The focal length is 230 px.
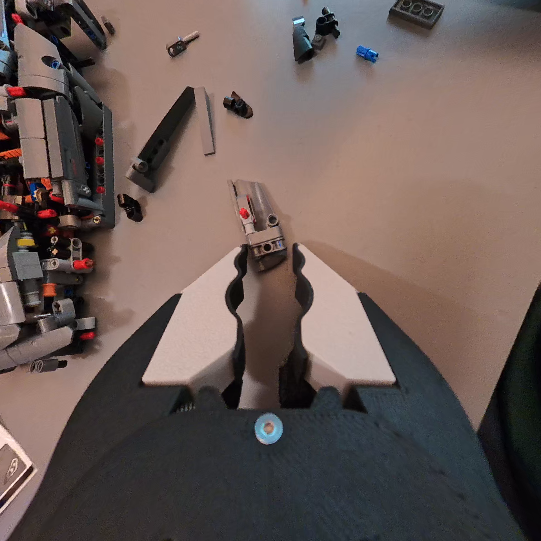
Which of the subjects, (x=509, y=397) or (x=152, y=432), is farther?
(x=509, y=397)

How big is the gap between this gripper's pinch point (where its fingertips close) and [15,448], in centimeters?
23.4

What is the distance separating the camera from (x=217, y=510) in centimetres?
3.9

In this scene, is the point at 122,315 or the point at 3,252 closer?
the point at 3,252

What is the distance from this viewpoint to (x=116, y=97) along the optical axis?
0.188 meters

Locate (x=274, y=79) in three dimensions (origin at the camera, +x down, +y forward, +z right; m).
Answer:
(-0.144, 0.171, 0.003)

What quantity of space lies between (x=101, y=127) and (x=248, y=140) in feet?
0.383

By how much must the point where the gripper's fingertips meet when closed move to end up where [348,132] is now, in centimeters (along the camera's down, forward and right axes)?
(-8.1, 0.8, 5.5)

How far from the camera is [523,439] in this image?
0.131 meters

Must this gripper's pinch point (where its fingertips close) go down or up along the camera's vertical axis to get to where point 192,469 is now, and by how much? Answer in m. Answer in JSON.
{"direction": "down", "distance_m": 0.053}

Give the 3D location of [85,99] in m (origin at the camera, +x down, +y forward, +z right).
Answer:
(-0.124, 0.164, -0.133)

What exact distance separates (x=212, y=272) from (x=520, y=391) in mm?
190

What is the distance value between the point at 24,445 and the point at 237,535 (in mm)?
229

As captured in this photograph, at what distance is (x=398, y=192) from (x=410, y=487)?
15.4cm

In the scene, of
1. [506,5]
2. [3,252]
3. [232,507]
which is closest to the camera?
[232,507]

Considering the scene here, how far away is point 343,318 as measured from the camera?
0.081 m

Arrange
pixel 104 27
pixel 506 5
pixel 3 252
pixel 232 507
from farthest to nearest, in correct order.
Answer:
pixel 104 27 > pixel 506 5 > pixel 3 252 > pixel 232 507

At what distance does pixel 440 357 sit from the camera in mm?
136

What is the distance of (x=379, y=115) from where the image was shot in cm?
15.7

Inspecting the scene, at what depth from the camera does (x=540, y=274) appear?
0.439ft

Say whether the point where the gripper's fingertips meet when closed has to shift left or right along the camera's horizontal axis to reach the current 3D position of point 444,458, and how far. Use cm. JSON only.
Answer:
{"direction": "right", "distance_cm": 3.7}

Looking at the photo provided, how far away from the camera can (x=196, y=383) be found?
0.205 feet

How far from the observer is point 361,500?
40 mm

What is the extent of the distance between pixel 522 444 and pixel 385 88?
0.781 ft

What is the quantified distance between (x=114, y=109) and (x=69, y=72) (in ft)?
0.113

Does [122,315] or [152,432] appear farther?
[122,315]

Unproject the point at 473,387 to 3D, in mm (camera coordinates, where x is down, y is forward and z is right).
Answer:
(68, 132, 118)
